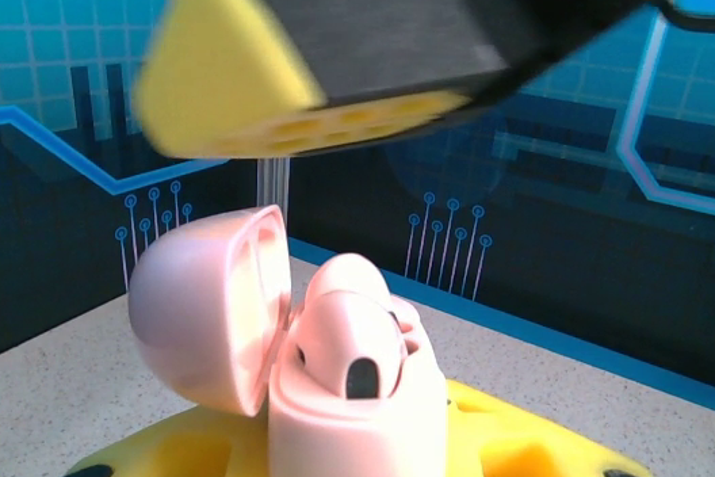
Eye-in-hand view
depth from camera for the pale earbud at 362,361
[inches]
about 2.2 in
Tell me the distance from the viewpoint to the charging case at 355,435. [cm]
about 5.1 cm
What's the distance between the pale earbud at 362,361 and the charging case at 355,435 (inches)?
about 0.3 in
